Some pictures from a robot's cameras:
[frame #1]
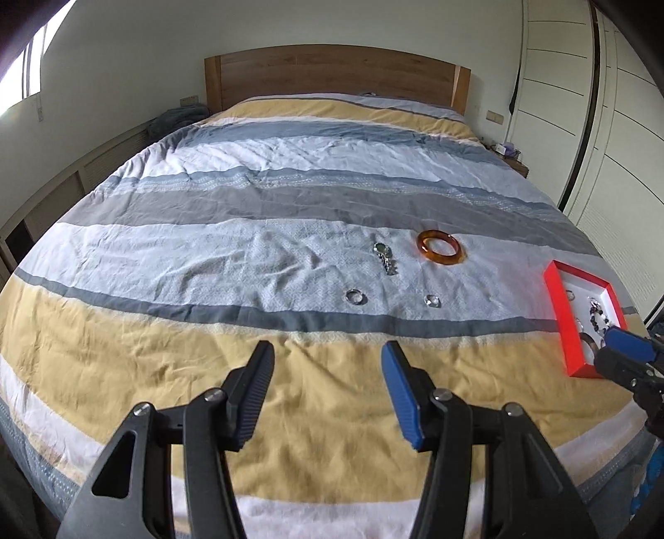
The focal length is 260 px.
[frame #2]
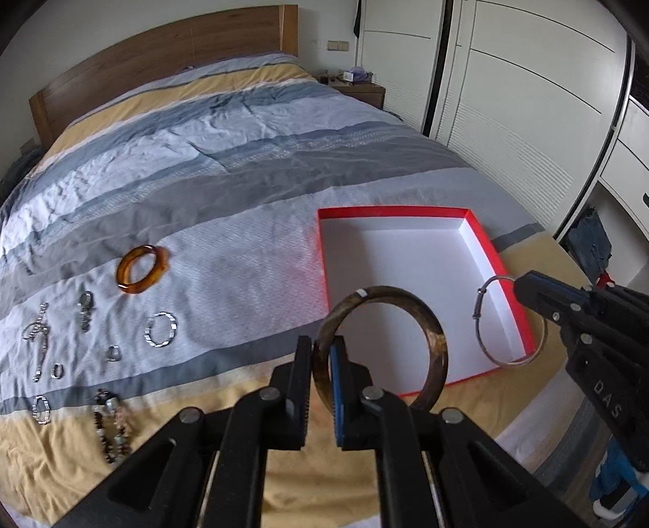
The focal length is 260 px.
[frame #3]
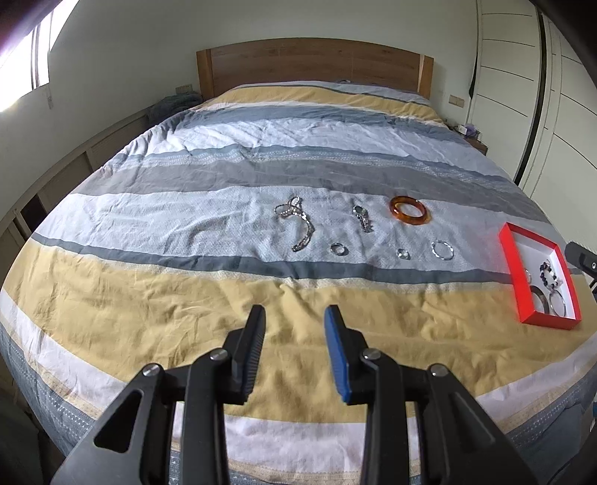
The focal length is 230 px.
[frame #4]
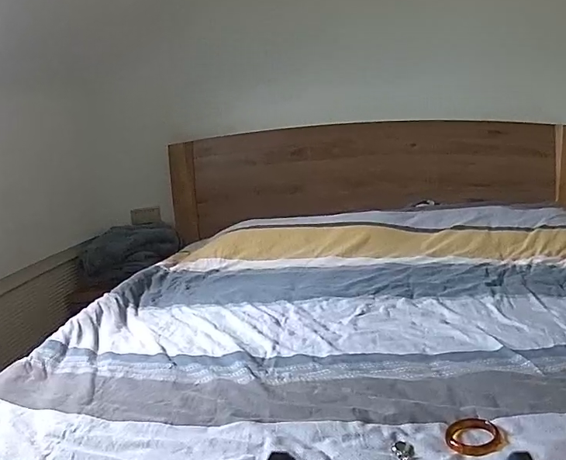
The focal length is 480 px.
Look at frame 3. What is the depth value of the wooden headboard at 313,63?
The distance between the camera and the wooden headboard at 313,63 comes out to 49.8 in.
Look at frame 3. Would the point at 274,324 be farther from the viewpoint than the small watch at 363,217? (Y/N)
N
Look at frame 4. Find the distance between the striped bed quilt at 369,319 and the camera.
The striped bed quilt at 369,319 sits 41.4 in from the camera.
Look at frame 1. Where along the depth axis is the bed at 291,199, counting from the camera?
The estimated depth of the bed at 291,199 from the camera is 18.0 in.
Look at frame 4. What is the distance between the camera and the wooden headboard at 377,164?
Judging by eye, the wooden headboard at 377,164 is 79.8 in from the camera.
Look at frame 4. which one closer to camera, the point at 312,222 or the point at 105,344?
In the comparison between the point at 312,222 and the point at 105,344, the closer to the camera is the point at 105,344.
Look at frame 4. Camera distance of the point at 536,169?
Relative to the camera, the point at 536,169 sits at a depth of 74.0 in.
